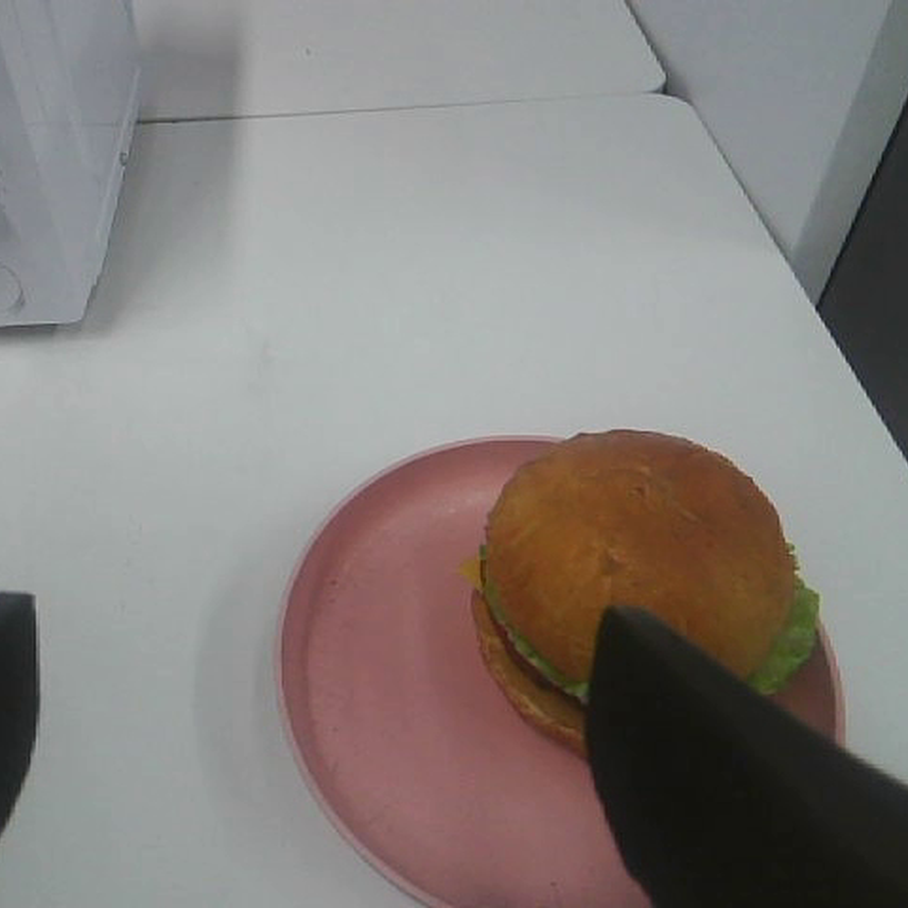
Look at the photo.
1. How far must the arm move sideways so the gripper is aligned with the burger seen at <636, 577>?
right: 4.0 in
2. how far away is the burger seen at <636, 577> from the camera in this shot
about 11.8 in
